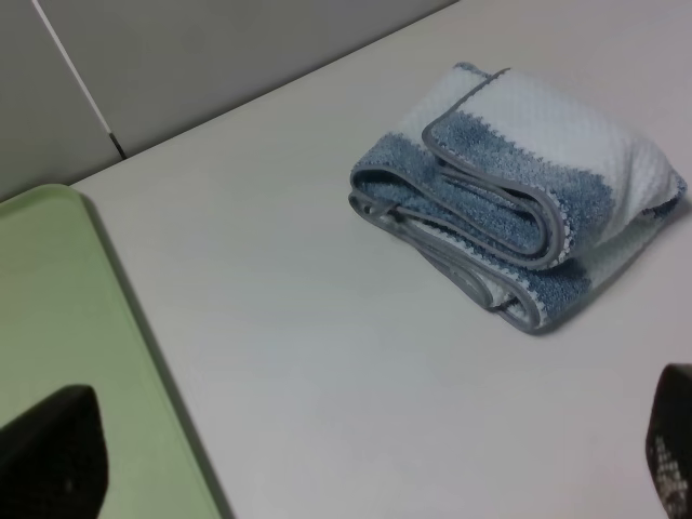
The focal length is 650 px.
**Question:** Wider than 5 inches? I mean the towel at pixel 527,195.
**Answer:** yes

**Question:** Tell me how far into the scene the towel at pixel 527,195 sits, measured from the camera. I need it in inches. A rough figure will do.
**Answer:** 17 inches

